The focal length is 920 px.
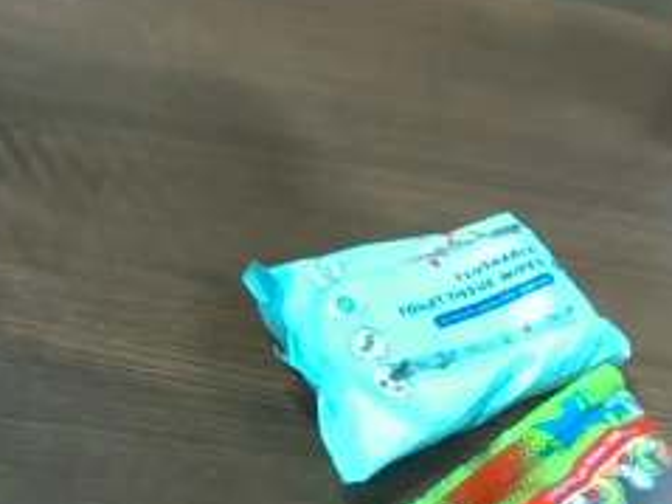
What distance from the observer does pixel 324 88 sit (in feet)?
1.483

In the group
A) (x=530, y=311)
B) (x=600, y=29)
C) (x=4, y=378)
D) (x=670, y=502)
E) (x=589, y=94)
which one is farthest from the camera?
(x=600, y=29)

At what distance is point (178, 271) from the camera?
1.108ft

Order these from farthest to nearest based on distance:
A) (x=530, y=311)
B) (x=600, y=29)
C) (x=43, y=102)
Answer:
(x=600, y=29) > (x=43, y=102) > (x=530, y=311)

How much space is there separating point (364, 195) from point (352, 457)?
0.151 metres

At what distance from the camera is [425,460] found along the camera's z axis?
29.4 centimetres

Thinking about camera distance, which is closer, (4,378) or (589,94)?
(4,378)

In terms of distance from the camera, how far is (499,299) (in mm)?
315

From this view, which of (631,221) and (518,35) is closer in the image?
(631,221)

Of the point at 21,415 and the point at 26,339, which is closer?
the point at 21,415

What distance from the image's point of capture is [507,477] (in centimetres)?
27.4

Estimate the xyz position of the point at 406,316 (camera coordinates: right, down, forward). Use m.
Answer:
(0.023, 0.021, 0.300)

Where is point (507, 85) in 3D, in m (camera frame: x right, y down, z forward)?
(0.094, -0.090, 0.492)

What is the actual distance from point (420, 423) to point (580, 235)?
16.1cm

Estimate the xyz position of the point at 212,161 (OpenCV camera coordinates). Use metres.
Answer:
(-0.052, -0.038, 0.391)

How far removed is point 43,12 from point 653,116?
32.7cm

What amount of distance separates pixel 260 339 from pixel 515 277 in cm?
9.3

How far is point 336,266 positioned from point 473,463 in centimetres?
7.9

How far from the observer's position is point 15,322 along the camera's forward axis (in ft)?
1.002

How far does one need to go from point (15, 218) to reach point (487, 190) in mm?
202

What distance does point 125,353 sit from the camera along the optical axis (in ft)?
0.998

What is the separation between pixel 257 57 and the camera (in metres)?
0.463

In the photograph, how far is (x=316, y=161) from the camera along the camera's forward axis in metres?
0.406
